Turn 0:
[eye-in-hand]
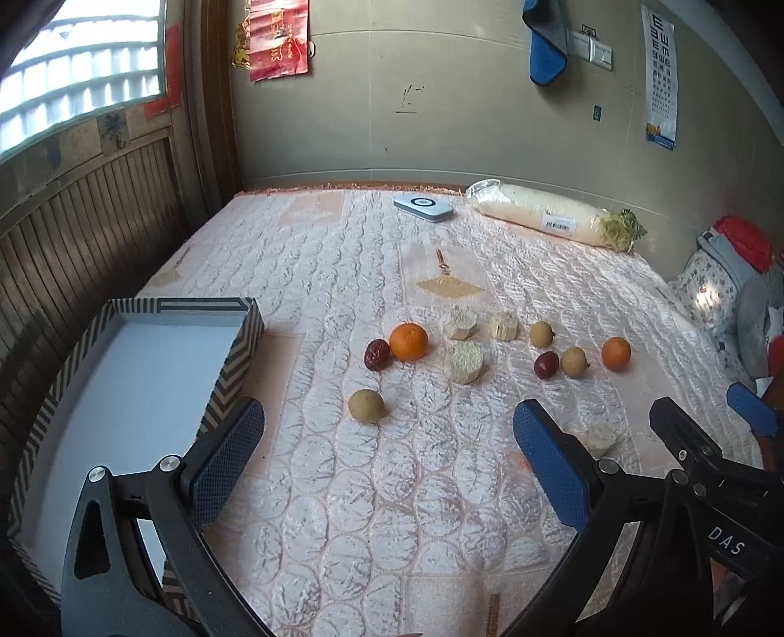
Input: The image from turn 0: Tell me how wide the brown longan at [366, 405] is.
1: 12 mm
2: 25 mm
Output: 2: 25 mm
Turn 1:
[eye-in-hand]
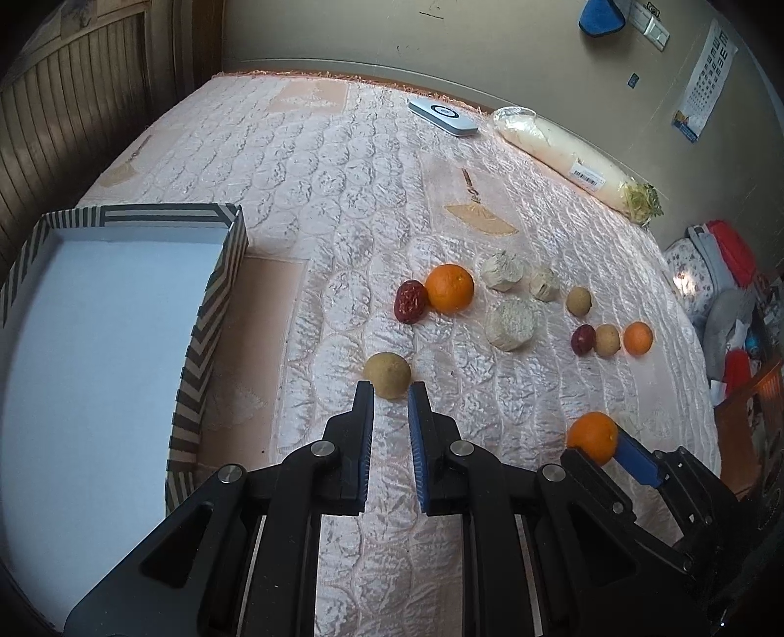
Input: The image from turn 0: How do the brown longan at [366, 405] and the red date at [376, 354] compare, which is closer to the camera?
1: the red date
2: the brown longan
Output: 2: the brown longan
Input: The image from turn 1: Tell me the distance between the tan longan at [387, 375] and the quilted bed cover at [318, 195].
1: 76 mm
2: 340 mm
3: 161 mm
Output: 3: 161 mm
